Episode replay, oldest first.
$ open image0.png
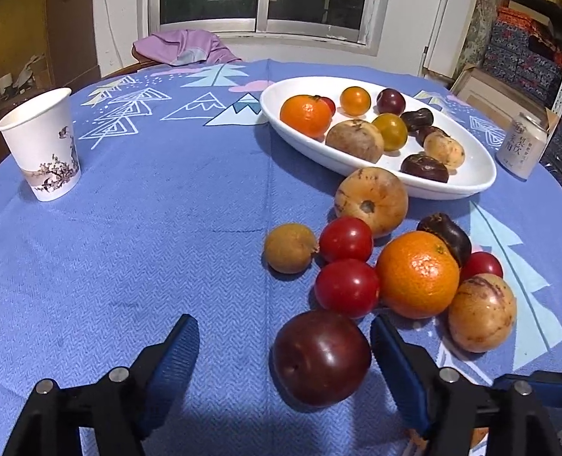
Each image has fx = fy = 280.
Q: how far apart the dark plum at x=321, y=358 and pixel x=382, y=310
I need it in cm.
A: 6.8
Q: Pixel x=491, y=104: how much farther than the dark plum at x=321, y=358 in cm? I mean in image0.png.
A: 91.1
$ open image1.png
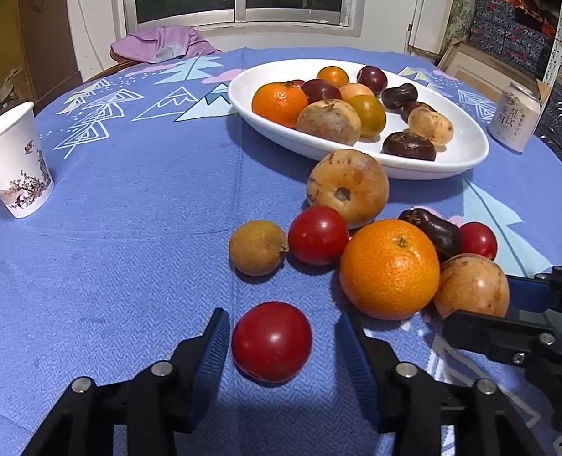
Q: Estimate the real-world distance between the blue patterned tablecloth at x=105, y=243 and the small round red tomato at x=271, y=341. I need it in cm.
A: 12.7
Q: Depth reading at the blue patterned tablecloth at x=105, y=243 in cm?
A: 15.3
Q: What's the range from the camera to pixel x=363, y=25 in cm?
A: 111.1
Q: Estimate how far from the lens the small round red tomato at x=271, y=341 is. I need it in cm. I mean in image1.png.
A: 9.3
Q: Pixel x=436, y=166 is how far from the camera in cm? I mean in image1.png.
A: 15.8
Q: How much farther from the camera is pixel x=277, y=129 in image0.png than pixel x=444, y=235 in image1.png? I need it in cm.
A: 8.9
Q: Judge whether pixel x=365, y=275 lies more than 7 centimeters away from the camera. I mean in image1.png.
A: Yes
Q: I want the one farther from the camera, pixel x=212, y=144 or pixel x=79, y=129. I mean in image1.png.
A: pixel x=79, y=129
